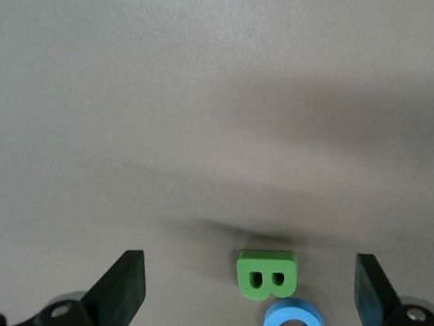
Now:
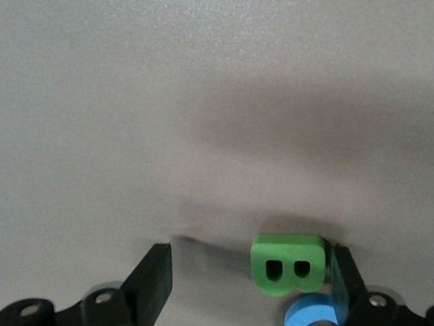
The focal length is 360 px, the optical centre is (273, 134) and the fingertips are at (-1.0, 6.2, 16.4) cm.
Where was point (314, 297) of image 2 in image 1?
[288, 301]
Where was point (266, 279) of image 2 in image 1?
[249, 286]
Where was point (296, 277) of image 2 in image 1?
[273, 285]
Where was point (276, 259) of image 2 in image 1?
[257, 271]
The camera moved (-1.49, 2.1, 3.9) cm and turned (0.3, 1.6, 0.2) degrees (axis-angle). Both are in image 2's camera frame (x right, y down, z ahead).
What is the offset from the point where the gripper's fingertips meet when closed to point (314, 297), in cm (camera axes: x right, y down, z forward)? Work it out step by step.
Same point in image 1: (288, 301)
Lens distortion: small
With the camera's turn undone = (288, 301) rotated by (-0.3, -1.6, -0.2) degrees = (279, 303)
Parallax in x = 279 - 314 = -35 px
Pixels from centre = 279 - 273 = 6 px
Depth = (focal length × move right - pixels from centre × move ahead) / parallax = (360 × (-1.49) - 6 × 3.9) / (-35) = (-536.4 - 23.4) / (-35) = -559.8 / (-35) = 16.0 cm
Right of the camera = (x - centre x) × depth / focal length = (314 - 273) × 16.0 / 360 = 1.8 cm
Down from the camera = (y - centre y) × depth / focal length = (297 - 134) × 16.0 / 360 = 7.2 cm
Offset = (right, down, depth) - fingertips = (1.8, 7.2, 16.0) - (-1.0, 6.2, 16.4) = (2.8, 1.0, -0.4) cm
Between the fingers? maybe
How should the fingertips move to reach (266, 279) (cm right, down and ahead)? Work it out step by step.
Same point in image 1: (249, 286)
Lens distortion: small
With the camera's turn undone = (249, 286) rotated by (-0.3, -1.6, -0.2) degrees = (239, 289)
Parallax in x = 239 - 266 = -27 px
Pixels from centre = 239 - 273 = -34 px
Depth = (focal length × move right - pixels from centre × move ahead) / parallax = (360 × (-1.49) - (-34) × 3.9) / (-27) = (-536.4 - (-132.6)) / (-27) = -403.8 / (-27) = 15.0 cm
Right of the camera = (x - centre x) × depth / focal length = (266 - 273) × 15.0 / 360 = -0.3 cm
Down from the camera = (y - centre y) × depth / focal length = (279 - 134) × 15.0 / 360 = 6.0 cm
Offset = (right, down, depth) - fingertips = (-0.3, 6.0, 15.0) - (-1.0, 6.2, 16.4) = (0.7, -0.2, -1.4) cm
Between the fingers? yes
